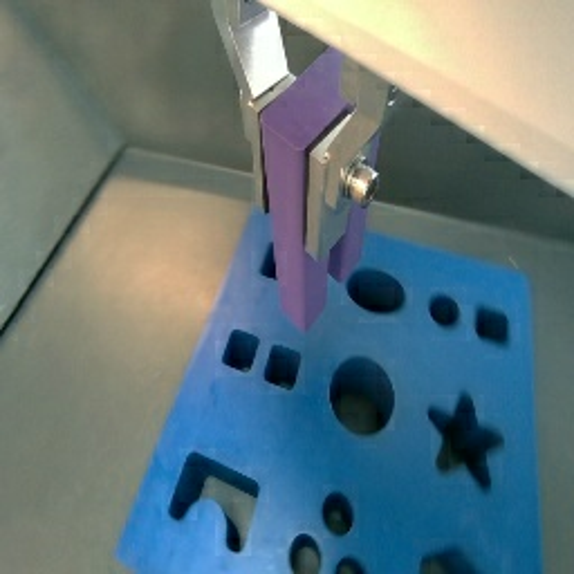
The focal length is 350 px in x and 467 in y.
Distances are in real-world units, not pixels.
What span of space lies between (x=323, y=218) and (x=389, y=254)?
0.175 m

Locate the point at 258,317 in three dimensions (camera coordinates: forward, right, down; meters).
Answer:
(0.271, -0.017, 0.018)

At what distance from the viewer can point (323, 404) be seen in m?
0.237

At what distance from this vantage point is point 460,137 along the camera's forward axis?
32.7 centimetres

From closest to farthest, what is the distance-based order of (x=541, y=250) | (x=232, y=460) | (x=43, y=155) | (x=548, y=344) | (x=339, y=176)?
(x=339, y=176)
(x=232, y=460)
(x=548, y=344)
(x=541, y=250)
(x=43, y=155)

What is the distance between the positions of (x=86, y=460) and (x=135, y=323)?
3.86 inches

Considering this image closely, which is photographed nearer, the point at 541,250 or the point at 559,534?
the point at 559,534

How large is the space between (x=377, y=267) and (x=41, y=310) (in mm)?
328

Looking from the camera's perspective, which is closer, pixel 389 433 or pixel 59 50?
pixel 389 433

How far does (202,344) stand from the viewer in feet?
0.866

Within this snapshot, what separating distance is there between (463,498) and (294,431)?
0.104 m

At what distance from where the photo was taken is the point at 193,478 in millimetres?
244

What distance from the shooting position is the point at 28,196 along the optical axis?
372mm

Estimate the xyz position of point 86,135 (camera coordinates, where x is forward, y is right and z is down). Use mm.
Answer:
(423, -237, -138)

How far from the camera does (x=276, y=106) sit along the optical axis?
121 millimetres

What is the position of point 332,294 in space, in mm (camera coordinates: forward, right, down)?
(275, 41, 5)

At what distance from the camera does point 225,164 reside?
42.4cm

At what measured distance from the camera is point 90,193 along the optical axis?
16.40 inches

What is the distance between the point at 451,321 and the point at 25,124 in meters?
0.458

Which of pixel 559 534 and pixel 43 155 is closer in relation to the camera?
pixel 559 534

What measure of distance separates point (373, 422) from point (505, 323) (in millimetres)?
112

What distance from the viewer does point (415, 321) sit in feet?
0.852

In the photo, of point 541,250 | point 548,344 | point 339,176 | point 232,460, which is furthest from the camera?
point 541,250
